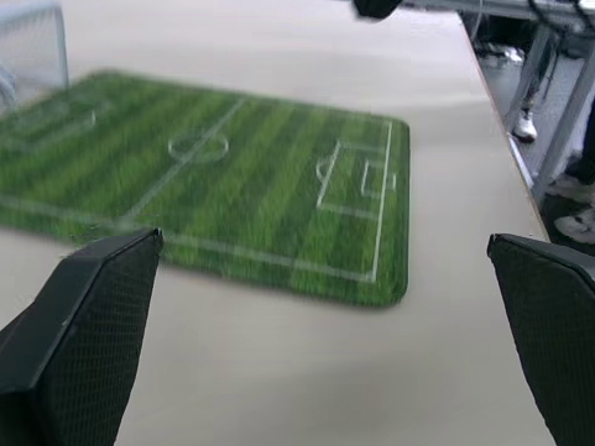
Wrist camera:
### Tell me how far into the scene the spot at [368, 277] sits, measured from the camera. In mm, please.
185 mm

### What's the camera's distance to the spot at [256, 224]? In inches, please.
8.2 in

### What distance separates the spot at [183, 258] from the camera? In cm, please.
18.4 cm

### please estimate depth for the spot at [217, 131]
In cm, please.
28.6 cm

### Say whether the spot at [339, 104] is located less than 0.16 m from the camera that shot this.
no

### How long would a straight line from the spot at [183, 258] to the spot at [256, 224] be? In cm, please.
3.7 cm

